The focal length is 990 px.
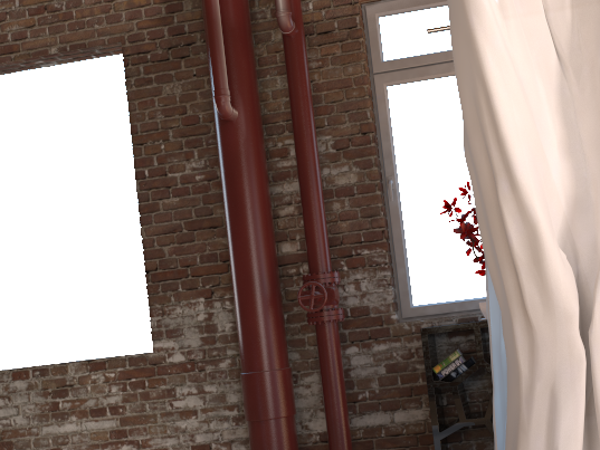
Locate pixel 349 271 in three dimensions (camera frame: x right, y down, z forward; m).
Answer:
(0.27, 0.26, 5.42)

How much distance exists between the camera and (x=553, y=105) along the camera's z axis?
1.83m

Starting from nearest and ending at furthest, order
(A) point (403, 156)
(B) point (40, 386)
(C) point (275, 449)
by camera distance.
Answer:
(C) point (275, 449), (A) point (403, 156), (B) point (40, 386)

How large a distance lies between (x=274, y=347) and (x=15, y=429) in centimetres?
174

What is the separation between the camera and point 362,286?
5392 millimetres

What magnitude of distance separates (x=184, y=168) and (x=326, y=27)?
3.70ft

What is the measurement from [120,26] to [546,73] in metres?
4.39

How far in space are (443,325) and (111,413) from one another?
6.59 feet

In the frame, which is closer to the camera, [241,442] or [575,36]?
[575,36]

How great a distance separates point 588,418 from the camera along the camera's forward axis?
1782mm

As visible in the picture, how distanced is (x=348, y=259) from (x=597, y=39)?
12.1 feet

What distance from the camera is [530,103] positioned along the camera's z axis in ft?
5.86

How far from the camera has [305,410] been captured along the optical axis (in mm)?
5424

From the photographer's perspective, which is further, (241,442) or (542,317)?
(241,442)

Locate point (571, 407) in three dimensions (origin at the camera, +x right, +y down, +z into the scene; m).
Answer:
(0.48, 0.32, 1.69)

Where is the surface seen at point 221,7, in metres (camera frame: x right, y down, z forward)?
(-0.42, -1.17, 5.37)

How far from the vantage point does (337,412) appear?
5130mm

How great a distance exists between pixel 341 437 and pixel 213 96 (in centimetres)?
190

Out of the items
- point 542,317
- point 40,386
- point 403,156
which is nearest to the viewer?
point 542,317

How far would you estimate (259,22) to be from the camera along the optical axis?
222 inches

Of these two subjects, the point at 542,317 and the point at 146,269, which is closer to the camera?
the point at 542,317

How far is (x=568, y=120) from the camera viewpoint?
5.99 feet

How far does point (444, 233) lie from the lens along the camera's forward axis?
5.39 m
